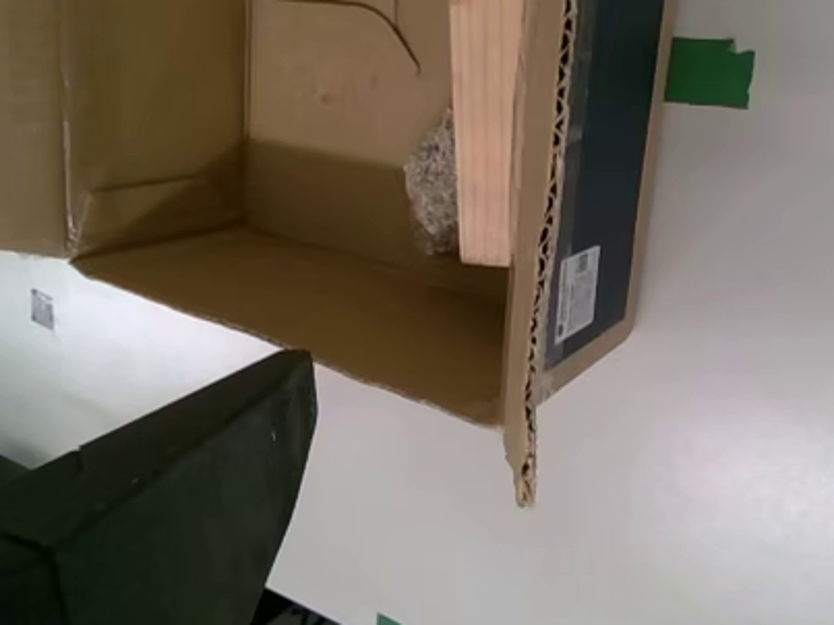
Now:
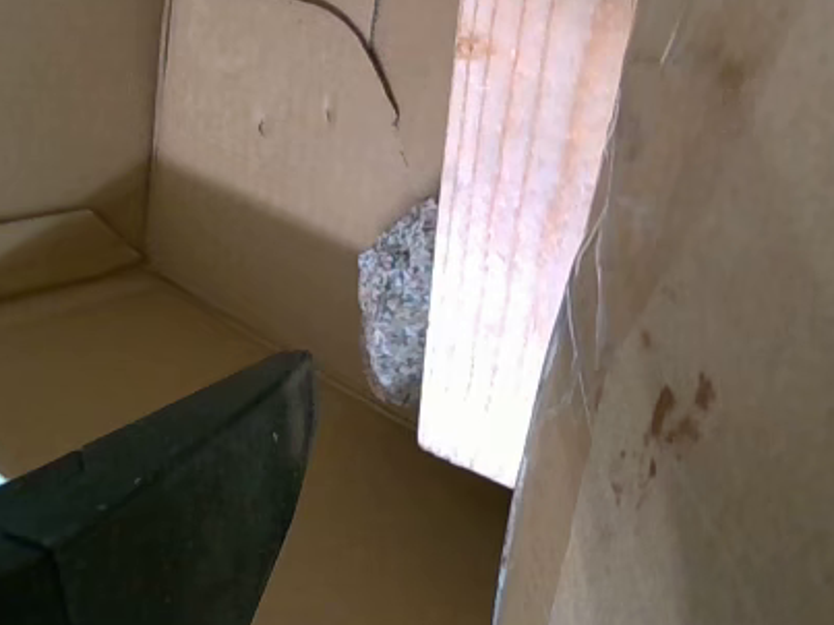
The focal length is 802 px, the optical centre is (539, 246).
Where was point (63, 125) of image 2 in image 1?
[189, 115]
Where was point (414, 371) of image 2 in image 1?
[450, 221]
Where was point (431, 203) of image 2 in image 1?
[447, 110]
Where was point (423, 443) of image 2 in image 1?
[464, 260]
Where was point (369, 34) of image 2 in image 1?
[393, 18]
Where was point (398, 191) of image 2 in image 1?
[424, 117]
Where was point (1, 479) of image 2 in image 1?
[193, 316]
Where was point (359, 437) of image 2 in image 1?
[417, 293]
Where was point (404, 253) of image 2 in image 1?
[435, 147]
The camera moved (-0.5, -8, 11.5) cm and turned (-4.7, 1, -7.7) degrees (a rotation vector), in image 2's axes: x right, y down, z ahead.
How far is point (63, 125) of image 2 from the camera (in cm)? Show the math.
Match in image 1: (189, 115)
Lens distortion: small
Without the rotation = (189, 115) rotated by (4.7, -1, 7.7) degrees = (191, -3)
Shift in x = 191 - 63 = 128 px
Pixels from centre = 191 - 539 = -348 px
Depth = (focal length * move right - pixels from centre * move ahead) / shift = (802 * (-0.5) - (-348) * 11.5) / 128 = (-401 - (-4002)) / 128 = 3601 / 128 = 28.1 cm
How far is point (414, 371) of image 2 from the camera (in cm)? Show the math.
Match in image 1: (450, 221)
Lens distortion: small
Without the rotation = (450, 221) rotated by (4.7, -1, 7.7) degrees = (444, 142)
Shift in y = 142 - 371 = -229 px
Pixels from centre = 142 - 246 = -104 px
Depth = (focal length * move down - pixels from centre * move ahead) / shift = (802 * (-8) - (-104) * 11.5) / (-229) = (-6416 - (-1196)) / (-229) = -5220 / (-229) = 22.8 cm
